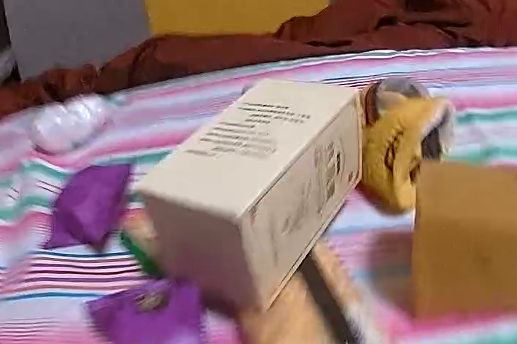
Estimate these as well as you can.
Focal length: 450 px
**Question:** What's the end-to-end length of the white box? [cm]
**Answer:** Around 11 centimetres

**Question:** Jaw opening for the white box? [cm]
**Answer:** Around 7 centimetres

**Question:** what depth is the white box at
[cm]
**Answer:** Around 14 centimetres

**Question:** Based on this photo, what's the distance between the purple pouch @ 157,318 and the white box @ 238,203? [cm]
**Answer:** Around 6 centimetres

